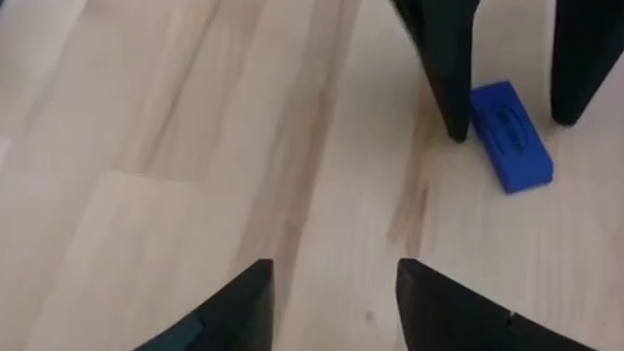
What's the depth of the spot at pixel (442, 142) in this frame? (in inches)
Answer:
Approximately 7.6 in.
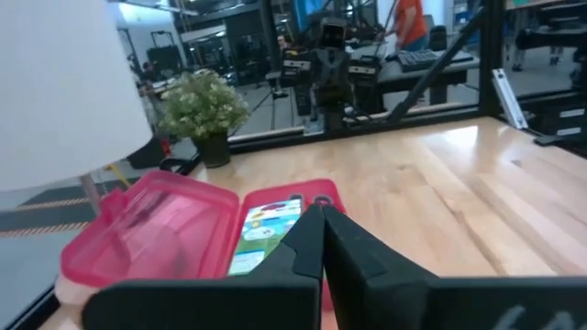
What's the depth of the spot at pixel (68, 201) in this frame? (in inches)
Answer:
Approximately 118.3 in.
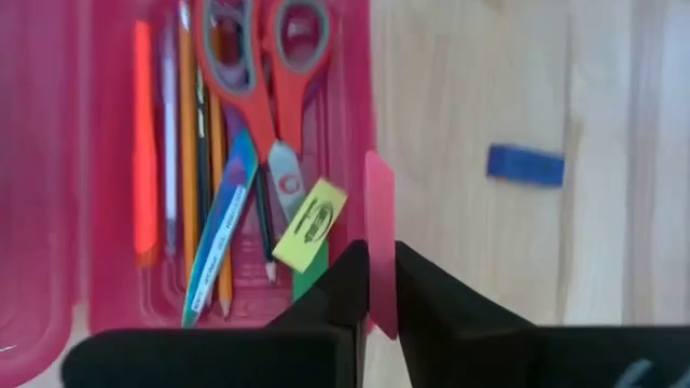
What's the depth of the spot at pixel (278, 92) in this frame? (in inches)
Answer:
Approximately 7.4 in.
